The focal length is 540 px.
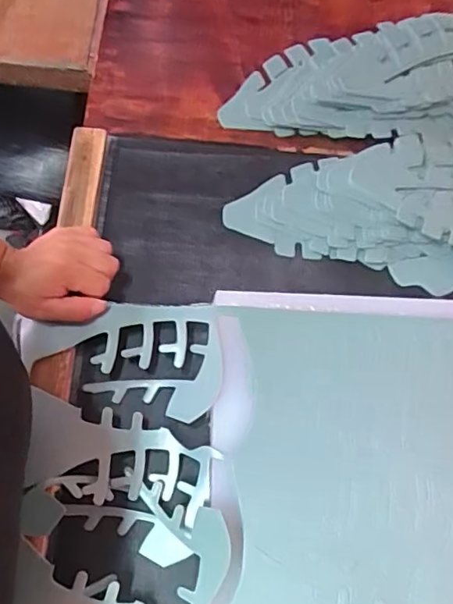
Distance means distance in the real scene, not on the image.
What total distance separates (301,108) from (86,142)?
0.224m

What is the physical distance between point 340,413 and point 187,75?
1.327 ft

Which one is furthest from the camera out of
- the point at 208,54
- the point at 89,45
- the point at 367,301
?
the point at 89,45

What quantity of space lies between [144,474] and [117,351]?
0.109m

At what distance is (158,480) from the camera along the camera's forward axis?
44.6 centimetres

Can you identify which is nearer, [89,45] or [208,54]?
[208,54]

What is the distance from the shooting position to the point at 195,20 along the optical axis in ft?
2.108

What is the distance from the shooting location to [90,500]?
414 millimetres

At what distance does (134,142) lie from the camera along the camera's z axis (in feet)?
1.878

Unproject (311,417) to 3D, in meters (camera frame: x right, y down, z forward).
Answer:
(0.068, 0.096, 0.454)

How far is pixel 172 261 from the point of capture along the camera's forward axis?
1.715 feet

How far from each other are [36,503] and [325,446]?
23.6cm

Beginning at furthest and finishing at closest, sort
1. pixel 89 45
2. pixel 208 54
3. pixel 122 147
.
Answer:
1. pixel 89 45
2. pixel 208 54
3. pixel 122 147

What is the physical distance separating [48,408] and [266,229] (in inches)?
10.65

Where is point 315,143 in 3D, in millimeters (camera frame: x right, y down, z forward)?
(88, -162, 595)

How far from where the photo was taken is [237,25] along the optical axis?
64.6cm

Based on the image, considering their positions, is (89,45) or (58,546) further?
(89,45)

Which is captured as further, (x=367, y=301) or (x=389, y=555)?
(x=367, y=301)

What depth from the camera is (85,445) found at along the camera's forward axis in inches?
16.86

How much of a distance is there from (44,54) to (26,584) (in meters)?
0.814

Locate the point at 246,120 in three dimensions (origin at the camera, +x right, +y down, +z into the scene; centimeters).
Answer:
(1.7, -19.1, 60.3)

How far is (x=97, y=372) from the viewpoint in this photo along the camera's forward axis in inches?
18.26

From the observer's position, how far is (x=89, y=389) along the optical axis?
467mm
